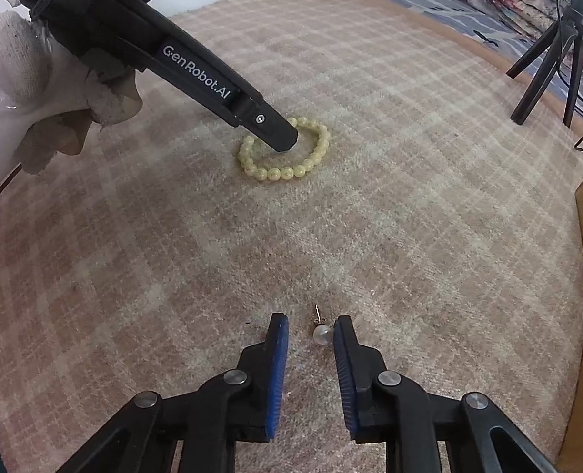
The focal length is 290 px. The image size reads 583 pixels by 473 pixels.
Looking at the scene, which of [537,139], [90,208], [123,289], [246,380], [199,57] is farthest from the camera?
[537,139]

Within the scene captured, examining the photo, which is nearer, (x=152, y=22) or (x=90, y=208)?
(x=152, y=22)

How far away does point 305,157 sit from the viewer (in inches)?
7.13

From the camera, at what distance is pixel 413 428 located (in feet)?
0.17

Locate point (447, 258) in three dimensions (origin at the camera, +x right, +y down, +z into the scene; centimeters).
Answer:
(8.5, 1.1, 14.4)

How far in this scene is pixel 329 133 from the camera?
192 millimetres

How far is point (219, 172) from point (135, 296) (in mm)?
89

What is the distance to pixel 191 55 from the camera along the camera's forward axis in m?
0.09

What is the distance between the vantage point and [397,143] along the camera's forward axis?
18.8 centimetres

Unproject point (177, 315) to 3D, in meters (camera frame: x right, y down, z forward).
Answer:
(-0.056, 0.038, 0.132)

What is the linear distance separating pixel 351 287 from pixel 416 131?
136mm

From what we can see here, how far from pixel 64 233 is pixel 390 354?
212 millimetres

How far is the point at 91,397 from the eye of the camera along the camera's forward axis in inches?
4.24

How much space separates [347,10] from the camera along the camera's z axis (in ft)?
1.15

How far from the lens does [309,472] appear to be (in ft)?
0.31

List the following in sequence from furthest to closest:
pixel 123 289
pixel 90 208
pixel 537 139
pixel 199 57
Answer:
1. pixel 537 139
2. pixel 90 208
3. pixel 123 289
4. pixel 199 57

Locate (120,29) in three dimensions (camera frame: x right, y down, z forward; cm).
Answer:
(-6.5, -7.7, 7.5)

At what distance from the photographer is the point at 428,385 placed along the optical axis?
0.11 m

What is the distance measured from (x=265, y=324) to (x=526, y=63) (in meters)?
0.45

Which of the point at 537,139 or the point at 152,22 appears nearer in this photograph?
the point at 152,22

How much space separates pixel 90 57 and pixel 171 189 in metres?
0.10

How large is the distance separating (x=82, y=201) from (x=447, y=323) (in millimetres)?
241

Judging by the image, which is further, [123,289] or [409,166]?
[409,166]
